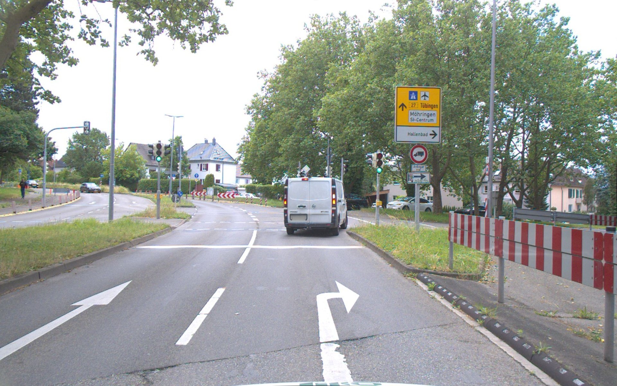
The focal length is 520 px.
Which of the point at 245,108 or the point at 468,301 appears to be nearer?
the point at 468,301

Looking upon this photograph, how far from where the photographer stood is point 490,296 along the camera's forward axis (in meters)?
7.63

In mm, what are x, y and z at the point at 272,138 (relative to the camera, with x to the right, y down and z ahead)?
(-4599, -5515, 58449)

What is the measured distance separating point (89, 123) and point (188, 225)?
20.7 meters

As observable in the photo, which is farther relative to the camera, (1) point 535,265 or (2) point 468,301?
(2) point 468,301

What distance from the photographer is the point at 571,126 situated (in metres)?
40.7

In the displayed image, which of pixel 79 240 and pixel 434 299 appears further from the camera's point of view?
pixel 79 240

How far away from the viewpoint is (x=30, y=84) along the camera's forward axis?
11183mm

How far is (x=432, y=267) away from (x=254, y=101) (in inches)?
2409

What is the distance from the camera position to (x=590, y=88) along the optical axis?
4552 centimetres

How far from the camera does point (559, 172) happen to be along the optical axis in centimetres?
5062

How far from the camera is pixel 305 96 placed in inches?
2104

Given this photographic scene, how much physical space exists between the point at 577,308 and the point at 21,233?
47.8 ft

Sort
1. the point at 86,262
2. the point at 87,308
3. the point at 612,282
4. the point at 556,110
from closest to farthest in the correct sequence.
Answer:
the point at 612,282 < the point at 87,308 < the point at 86,262 < the point at 556,110

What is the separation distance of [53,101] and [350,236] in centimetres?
1005

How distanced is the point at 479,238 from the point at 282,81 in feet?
172

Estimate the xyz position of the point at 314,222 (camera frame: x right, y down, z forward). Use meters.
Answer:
(0.03, 1.02, 17.31)

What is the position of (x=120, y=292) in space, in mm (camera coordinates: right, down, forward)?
(-2991, 1506, 8030)

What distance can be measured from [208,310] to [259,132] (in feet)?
179

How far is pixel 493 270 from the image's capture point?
443 inches

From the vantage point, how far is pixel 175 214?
84.2ft

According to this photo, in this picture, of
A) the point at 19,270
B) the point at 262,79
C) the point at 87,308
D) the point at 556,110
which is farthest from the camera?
the point at 262,79

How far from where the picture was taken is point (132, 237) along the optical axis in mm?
15266
